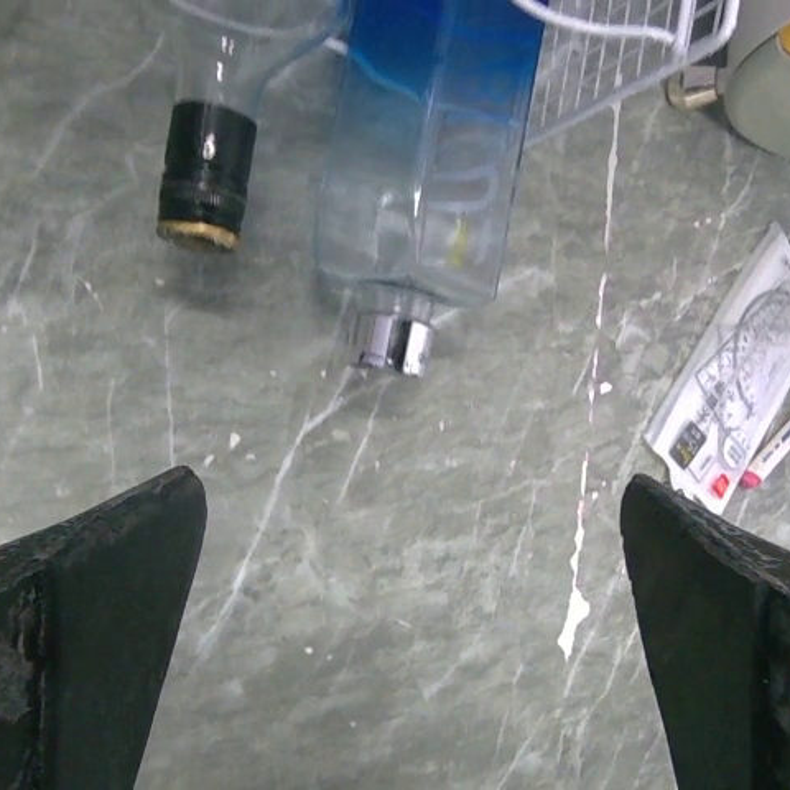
If a spotlight sweeping sideways lit the blue bottle at pixel 427,165 first and then the ruler packet at pixel 739,371, which way was it moving, left or right?
right
With a depth crop keeping only points closer than some threshold, which of the ruler packet at pixel 739,371 or the blue bottle at pixel 427,165 could be kept while the other is removed?
the blue bottle
If someone behind the camera can't find the ruler packet at pixel 739,371, should I say check to the left or right of the blue bottle at pixel 427,165?
right
If you set aside whichever of the ruler packet at pixel 739,371 and the blue bottle at pixel 427,165 is farther from the camera, is the blue bottle at pixel 427,165 what remains?
yes
